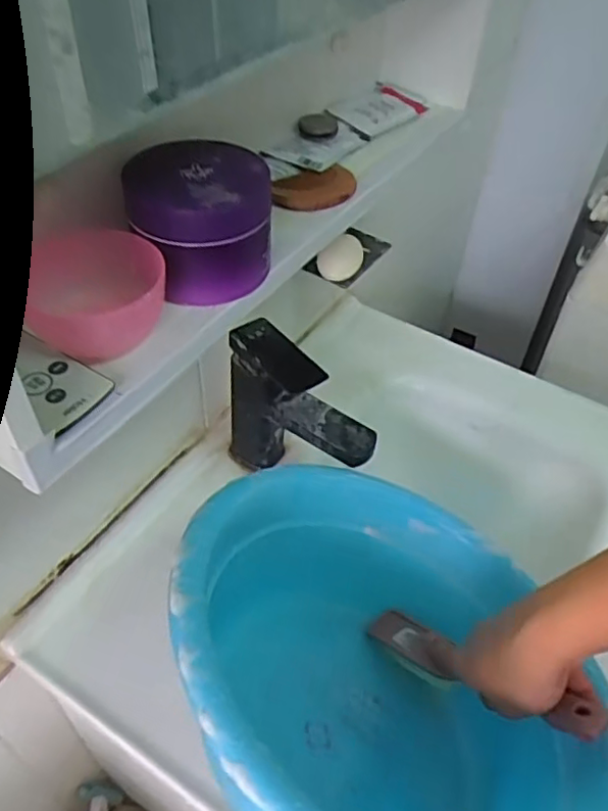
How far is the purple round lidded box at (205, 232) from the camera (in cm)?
41.0
